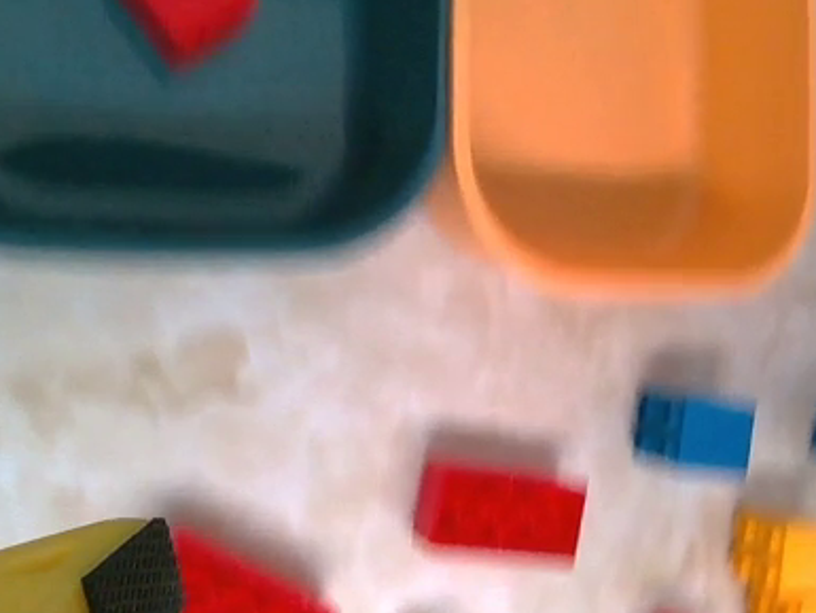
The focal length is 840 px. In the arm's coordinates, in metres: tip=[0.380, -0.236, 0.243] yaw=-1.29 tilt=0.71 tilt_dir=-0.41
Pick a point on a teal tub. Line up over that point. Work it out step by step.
Teal tub: at (391, 3)
Spot straight below the gripper: (197, 398)
Offset right in the picture ≈ 0.056 m
Offset up in the picture ≈ 0.141 m
Picture right, in the arm's axes = (cos(yaw), sin(yaw)) = (cos(-1.29), sin(-1.29)) = (0.277, -0.961)
Picture up, in the arm's axes = (-sin(yaw), cos(yaw)) = (0.961, 0.277)
Move = offset right × picture right + offset up × picture up = 0.056 × (0.277, -0.961) + 0.141 × (0.961, 0.277) = (0.151, -0.015) m
Target = tip + move = (0.380, -0.236) + (0.151, -0.015) = (0.531, -0.251) m
Length of the move = √(0.151² + (-0.015)²) = 0.152 m
Lined up to begin with (within 0.02 m)? 0.152 ≥ 0.02, so no
